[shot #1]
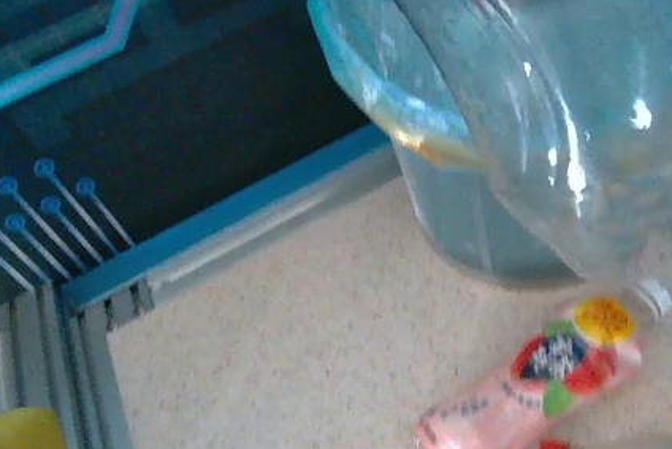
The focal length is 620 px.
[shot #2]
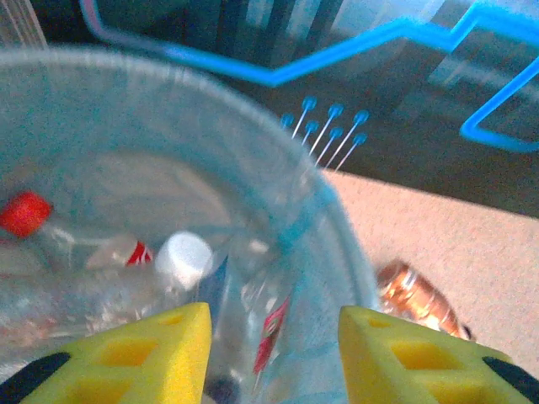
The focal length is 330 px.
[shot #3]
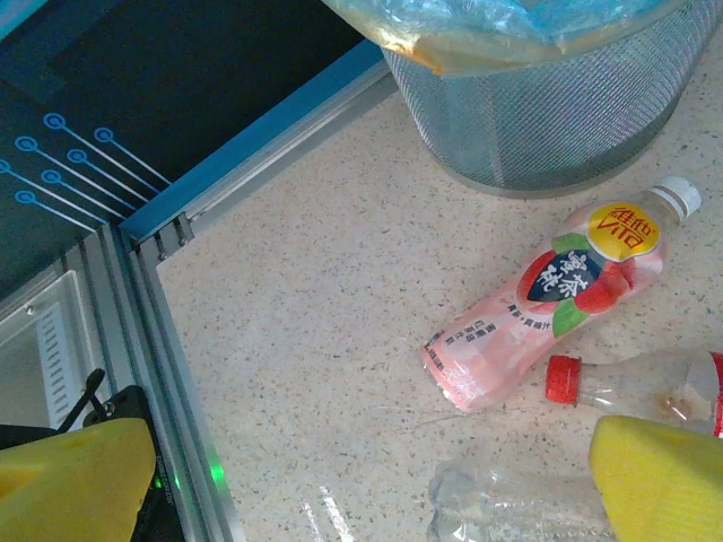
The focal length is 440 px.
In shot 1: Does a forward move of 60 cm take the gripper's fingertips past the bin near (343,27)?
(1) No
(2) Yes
2
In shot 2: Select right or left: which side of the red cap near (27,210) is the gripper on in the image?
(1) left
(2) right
2
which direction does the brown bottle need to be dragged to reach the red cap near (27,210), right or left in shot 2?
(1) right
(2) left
2
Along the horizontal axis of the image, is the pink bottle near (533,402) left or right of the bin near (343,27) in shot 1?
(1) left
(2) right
2
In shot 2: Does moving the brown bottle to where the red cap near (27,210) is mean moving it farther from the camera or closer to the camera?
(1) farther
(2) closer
2
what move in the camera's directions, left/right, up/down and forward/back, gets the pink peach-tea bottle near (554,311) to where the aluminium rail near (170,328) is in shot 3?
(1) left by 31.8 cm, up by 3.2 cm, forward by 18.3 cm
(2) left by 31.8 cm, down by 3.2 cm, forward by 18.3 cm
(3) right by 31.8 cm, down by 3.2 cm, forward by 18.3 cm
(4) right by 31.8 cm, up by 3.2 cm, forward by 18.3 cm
2
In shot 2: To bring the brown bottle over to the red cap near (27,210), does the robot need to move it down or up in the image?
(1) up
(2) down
1
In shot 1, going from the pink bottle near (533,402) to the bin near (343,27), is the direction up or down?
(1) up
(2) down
1
